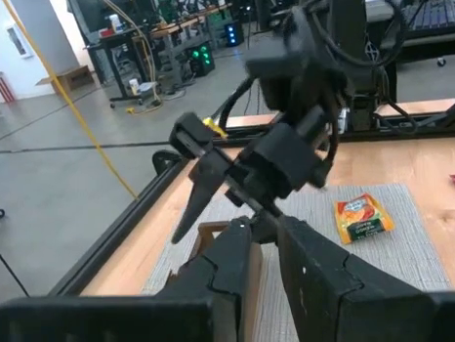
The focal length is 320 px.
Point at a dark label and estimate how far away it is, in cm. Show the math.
Position in the image: (363, 229)
Edge pixels: (349, 233), (380, 223)
Apparent size = sqrt((380 - 349)^2 + (233 - 223)^2) = 33 px
True size ≈ 4.1 cm
Depth = focal length * true size / apparent size = 320 * 4.1 / 33 = 39.8 cm
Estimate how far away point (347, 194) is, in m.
0.488
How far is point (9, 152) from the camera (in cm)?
394.5
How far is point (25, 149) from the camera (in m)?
3.927
